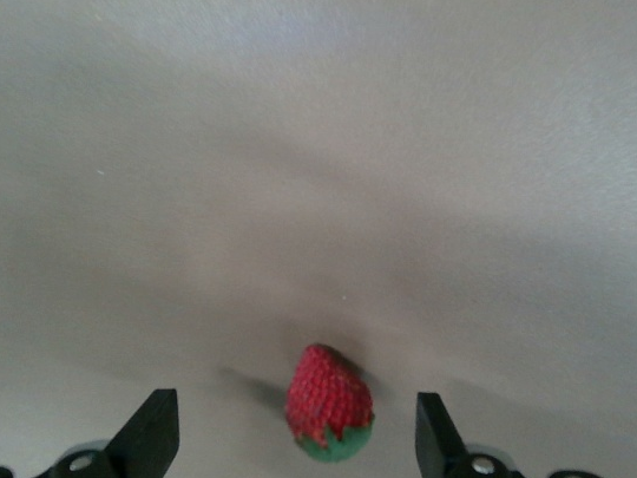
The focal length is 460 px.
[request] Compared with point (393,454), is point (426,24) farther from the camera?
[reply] No
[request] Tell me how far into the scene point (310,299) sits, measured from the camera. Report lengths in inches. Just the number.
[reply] 7
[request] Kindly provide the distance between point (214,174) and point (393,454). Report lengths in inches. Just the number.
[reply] 5
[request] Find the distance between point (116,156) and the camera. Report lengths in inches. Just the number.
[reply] 6
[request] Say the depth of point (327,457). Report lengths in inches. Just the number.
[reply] 6
